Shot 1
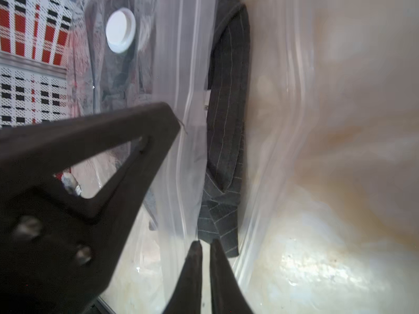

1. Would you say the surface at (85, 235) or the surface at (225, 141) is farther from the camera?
The surface at (225, 141).
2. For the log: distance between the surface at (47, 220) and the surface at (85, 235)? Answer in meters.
0.015 metres.
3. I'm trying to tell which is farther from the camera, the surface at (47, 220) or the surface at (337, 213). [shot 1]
The surface at (337, 213).
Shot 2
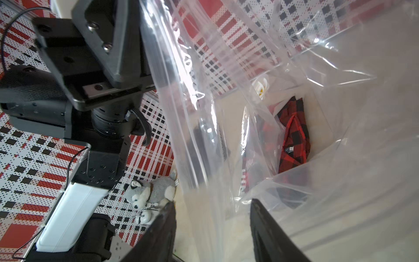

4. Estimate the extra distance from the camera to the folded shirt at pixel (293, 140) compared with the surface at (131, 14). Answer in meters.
0.322 metres.
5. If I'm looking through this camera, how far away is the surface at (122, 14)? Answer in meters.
0.103 metres.
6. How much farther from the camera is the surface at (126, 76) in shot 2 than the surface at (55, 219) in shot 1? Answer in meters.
0.060 metres.
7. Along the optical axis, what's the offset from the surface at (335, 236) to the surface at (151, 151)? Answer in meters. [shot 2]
0.632 metres.
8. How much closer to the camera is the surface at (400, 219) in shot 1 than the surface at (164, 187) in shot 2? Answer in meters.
0.652 metres.
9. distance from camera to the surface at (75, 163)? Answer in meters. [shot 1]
0.065 metres.
